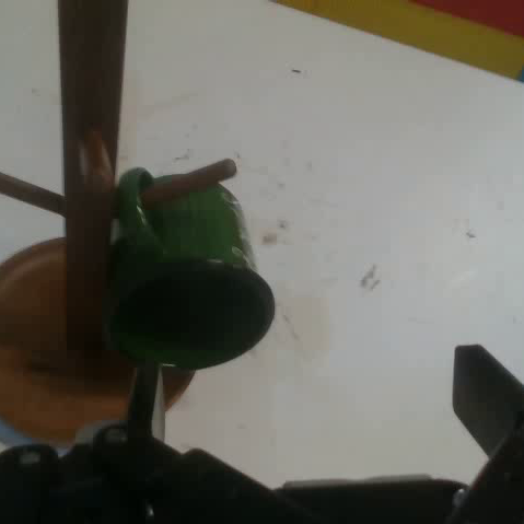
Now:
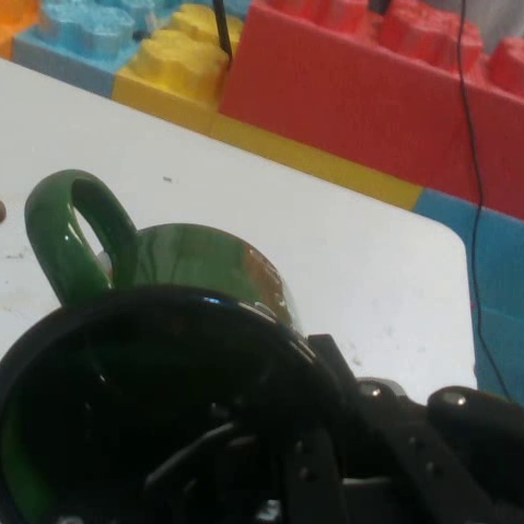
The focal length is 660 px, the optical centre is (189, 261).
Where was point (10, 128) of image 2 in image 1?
[157, 30]
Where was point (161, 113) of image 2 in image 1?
out of view
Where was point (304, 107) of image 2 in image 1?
out of view
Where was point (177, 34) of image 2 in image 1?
out of view
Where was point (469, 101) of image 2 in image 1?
out of view
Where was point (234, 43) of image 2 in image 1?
out of view
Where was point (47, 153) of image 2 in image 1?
[192, 53]
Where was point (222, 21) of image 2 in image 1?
out of view
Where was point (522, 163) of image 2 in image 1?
out of view
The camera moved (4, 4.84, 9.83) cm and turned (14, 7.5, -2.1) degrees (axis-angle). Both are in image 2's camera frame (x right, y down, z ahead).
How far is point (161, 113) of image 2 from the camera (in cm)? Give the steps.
Match in image 1: out of view, so can't triangulate
Depth ≈ 94.0 cm
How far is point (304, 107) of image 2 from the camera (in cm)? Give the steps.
Match in image 1: out of view, so can't triangulate
Depth ≈ 87.5 cm
